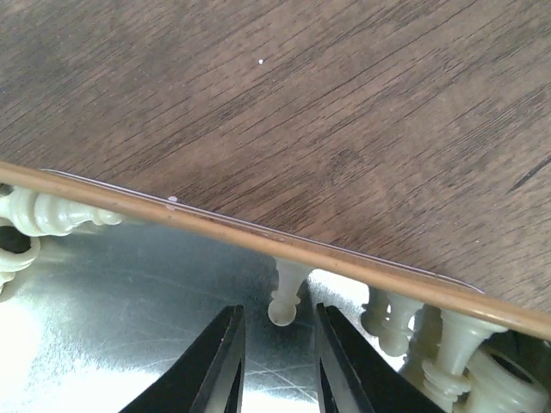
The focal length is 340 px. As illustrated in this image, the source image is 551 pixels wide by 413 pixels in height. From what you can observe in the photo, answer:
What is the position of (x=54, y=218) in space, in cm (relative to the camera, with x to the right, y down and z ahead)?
(-6.8, 0.4, 10.3)

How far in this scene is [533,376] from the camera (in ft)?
0.28

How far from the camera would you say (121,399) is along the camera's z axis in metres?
0.11

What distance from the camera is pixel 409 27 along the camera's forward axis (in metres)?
0.11

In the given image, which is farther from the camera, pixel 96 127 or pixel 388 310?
pixel 96 127

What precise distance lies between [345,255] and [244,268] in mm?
34

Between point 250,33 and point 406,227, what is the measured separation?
85mm

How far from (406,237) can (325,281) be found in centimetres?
3.1

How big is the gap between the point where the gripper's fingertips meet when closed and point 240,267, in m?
0.03

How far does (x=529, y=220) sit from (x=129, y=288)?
13.3cm

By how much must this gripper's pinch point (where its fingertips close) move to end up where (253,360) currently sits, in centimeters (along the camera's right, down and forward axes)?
(-0.8, 1.6, 1.4)

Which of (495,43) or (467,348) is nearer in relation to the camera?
(467,348)

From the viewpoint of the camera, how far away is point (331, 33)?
4.52 inches

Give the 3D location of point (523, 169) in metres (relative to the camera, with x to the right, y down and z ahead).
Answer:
(0.082, -0.012, 0.108)

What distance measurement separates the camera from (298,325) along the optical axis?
0.11 m

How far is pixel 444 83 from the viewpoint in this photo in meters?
0.11

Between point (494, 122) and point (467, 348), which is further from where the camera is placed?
point (494, 122)

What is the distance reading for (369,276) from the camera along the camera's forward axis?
0.231 ft

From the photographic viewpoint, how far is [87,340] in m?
0.11

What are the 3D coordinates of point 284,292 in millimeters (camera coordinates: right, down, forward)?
(3, 26, 100)

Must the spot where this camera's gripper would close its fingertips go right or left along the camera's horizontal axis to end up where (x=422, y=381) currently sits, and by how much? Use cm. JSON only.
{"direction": "right", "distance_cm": 4.0}

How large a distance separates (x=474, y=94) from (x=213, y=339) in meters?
0.11

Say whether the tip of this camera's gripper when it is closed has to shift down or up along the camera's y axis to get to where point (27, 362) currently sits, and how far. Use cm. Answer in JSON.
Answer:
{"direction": "down", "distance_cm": 1.9}

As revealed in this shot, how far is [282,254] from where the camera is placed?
7.3 centimetres

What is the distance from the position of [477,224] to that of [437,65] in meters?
0.06
